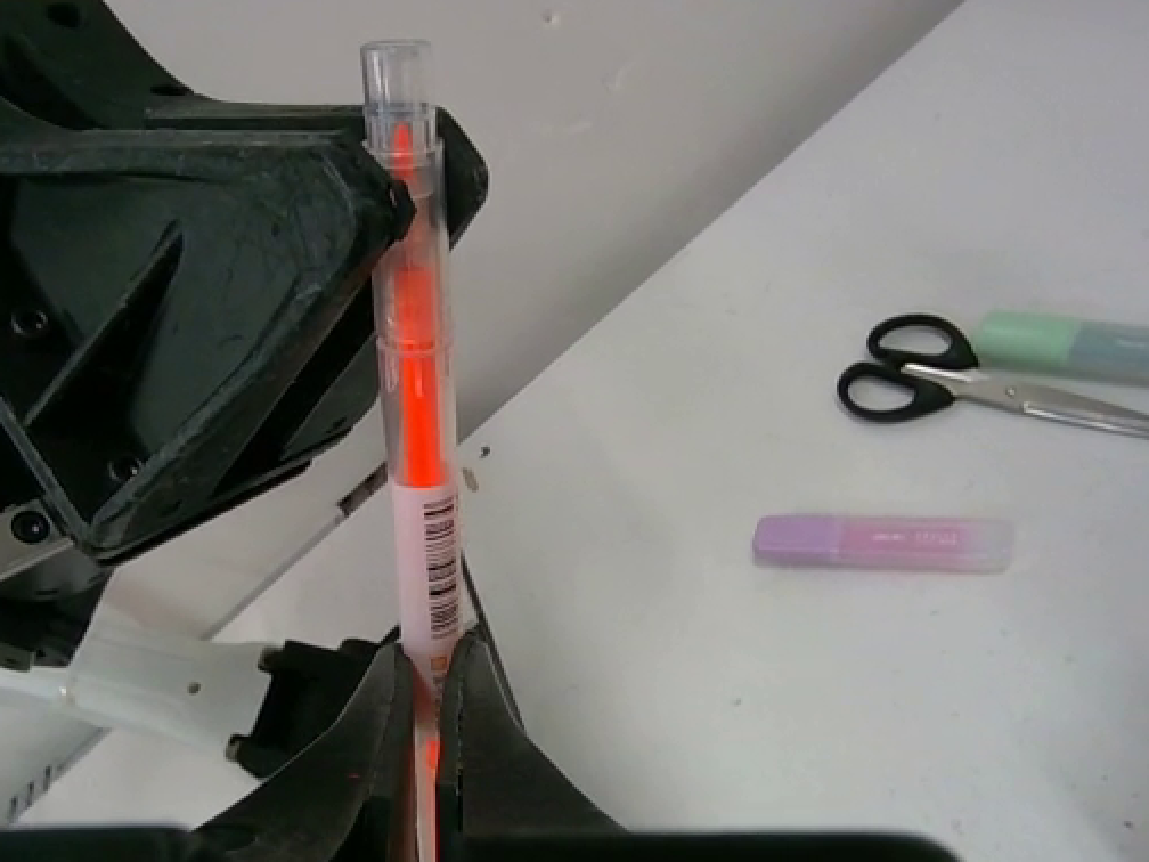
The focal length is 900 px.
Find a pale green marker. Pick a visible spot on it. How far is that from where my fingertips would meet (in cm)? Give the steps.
Where the fingertips would meet: pixel (439, 663), depth ≈ 14.9 cm
Pale green marker: pixel (1011, 340), depth ≈ 42.1 cm
Forward = object depth − fingertip depth = 42.1 − 14.9 = 27.2 cm
Right of the fingertips ≈ 26.0 cm
Down from the fingertips ≈ -11.6 cm
Distance = √(forward² + right² + down²) = √(27.2² + 26.0² + (-11.6)²) = 39.4 cm
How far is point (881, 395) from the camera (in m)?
0.472
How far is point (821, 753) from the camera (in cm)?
40.4
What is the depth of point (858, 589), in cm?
42.9
